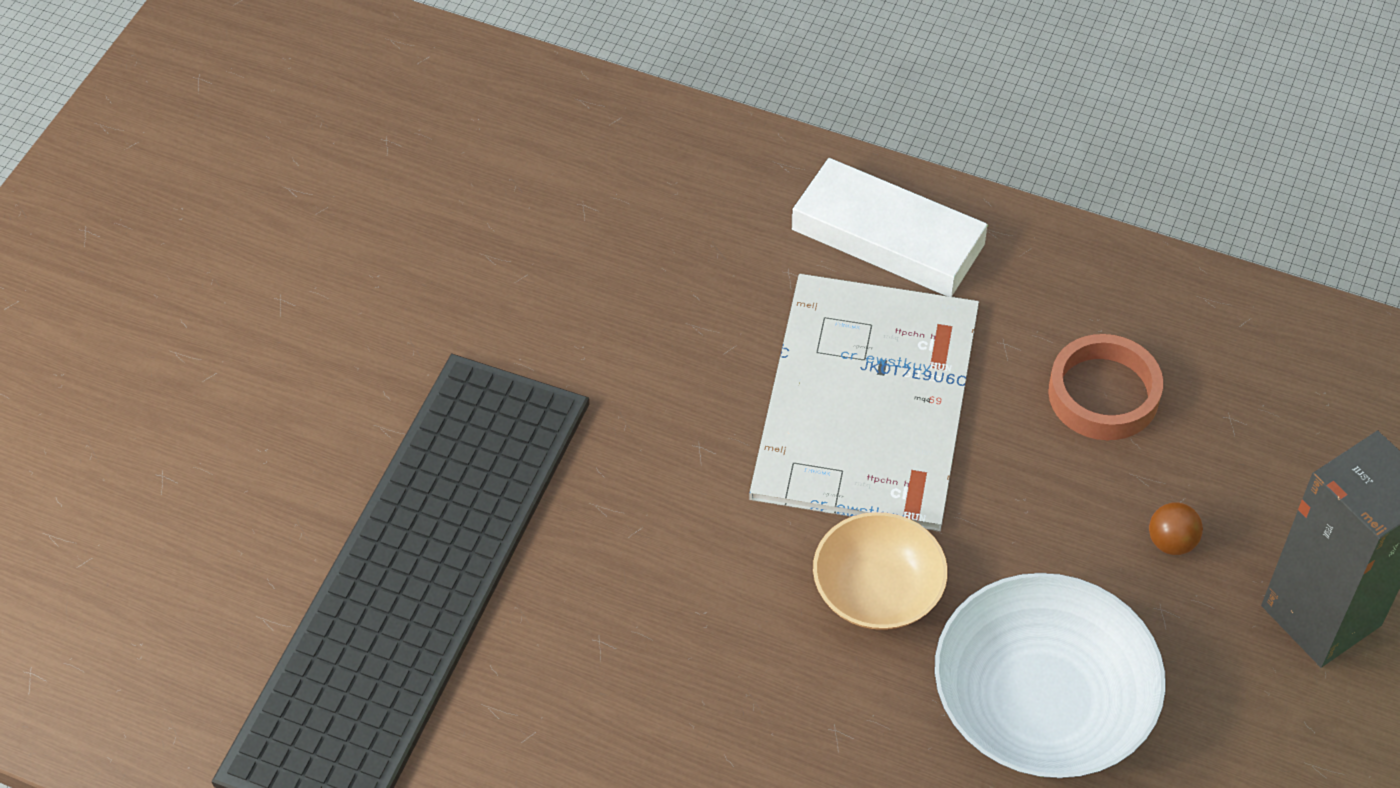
> Can you tell how far the spot at [151, 740] is from the camera?
Options: 103 cm | 178 cm
178 cm
> Can you tell how far the spot at [526, 449] is from the camera?
Options: 191 cm | 105 cm
191 cm
> Can you tell how far the bowl seen at [1050, 675] is from the camera?
Options: 180 cm | 87 cm
180 cm
> Can you tell how far the book seen at [866, 401] is from the camera?
Options: 359 cm | 194 cm
194 cm
> Can you tell how far the box seen at [889, 227] is from the camera?
Options: 426 cm | 202 cm
202 cm
